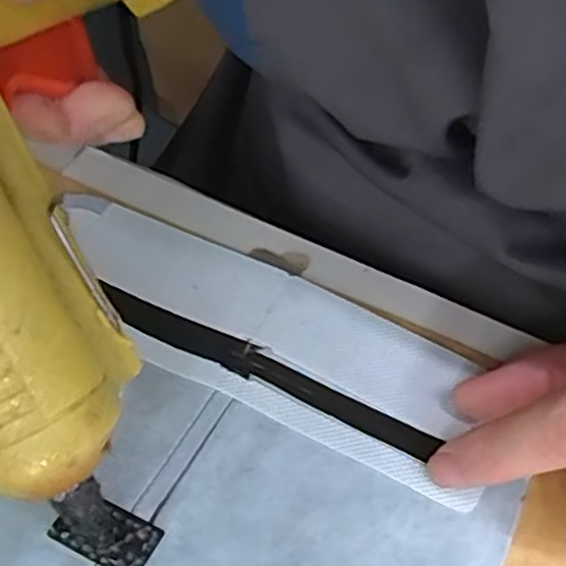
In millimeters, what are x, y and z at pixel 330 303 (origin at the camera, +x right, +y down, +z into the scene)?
(16, 8, 243)

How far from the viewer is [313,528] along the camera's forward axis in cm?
19.4

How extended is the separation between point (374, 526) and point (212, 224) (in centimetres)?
13.0

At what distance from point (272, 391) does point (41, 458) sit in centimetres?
7.9

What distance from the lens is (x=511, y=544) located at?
0.626 feet

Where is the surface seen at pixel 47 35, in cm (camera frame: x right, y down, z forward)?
(-6.6, -6.8, 21.8)

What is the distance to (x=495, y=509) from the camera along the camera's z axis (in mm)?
197

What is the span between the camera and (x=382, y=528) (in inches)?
7.64

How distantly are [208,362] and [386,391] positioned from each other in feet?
0.188

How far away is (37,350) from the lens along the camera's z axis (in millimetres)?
161

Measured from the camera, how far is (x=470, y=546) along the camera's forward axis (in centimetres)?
19.0

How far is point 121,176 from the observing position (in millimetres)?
283

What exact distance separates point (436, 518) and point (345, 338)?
0.219 ft

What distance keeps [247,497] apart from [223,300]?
7.2 cm

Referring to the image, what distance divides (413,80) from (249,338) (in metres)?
0.092

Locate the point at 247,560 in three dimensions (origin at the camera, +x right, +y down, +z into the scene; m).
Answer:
(-0.010, 0.077, 0.189)

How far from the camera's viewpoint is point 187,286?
0.822 feet

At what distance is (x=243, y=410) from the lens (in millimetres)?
217
